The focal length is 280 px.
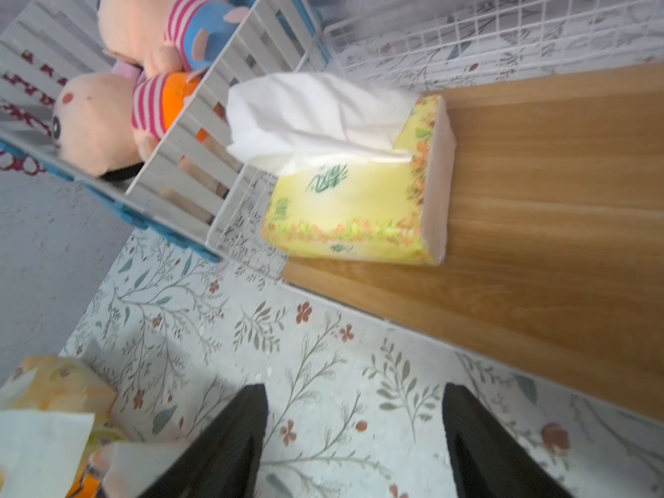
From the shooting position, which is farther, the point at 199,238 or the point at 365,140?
the point at 199,238

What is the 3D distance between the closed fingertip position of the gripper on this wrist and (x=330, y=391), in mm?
114

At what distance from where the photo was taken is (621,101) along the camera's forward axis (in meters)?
0.158

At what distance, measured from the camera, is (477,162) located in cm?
19.3

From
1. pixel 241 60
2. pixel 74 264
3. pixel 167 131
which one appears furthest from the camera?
pixel 74 264

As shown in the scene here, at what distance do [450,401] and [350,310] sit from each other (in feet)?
0.409

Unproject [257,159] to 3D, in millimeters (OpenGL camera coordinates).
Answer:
(-49, 56, -191)

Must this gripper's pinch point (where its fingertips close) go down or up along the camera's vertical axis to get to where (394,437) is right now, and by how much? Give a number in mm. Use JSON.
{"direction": "down", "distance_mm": 57}

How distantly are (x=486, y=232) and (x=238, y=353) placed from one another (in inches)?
8.85

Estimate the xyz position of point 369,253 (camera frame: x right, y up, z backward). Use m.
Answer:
(0.026, -0.003, -0.185)

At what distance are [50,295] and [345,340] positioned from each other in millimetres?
560

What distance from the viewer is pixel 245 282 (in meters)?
0.294

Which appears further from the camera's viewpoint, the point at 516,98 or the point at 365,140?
the point at 516,98

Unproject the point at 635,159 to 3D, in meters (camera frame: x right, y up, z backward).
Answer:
(0.172, 0.047, -0.143)

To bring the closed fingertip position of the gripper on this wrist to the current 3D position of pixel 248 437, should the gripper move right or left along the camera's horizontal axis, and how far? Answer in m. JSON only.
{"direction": "left", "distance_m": 0.033}

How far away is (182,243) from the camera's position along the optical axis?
1.021 ft

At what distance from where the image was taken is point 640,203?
13.5 centimetres

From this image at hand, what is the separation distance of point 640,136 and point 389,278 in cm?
16.6

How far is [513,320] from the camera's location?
14.6 centimetres

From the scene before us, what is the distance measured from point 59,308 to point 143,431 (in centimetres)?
37.2

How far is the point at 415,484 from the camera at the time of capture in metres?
0.154

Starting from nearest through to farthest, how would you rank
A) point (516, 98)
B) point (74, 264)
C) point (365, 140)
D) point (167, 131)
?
point (365, 140) < point (516, 98) < point (167, 131) < point (74, 264)

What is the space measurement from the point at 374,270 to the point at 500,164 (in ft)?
0.367

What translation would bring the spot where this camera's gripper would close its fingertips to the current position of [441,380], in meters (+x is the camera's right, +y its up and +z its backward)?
(0.059, -0.025, -0.070)

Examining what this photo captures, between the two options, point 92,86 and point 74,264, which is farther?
point 74,264

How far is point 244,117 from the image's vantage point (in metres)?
0.177

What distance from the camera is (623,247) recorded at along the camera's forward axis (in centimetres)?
13.2
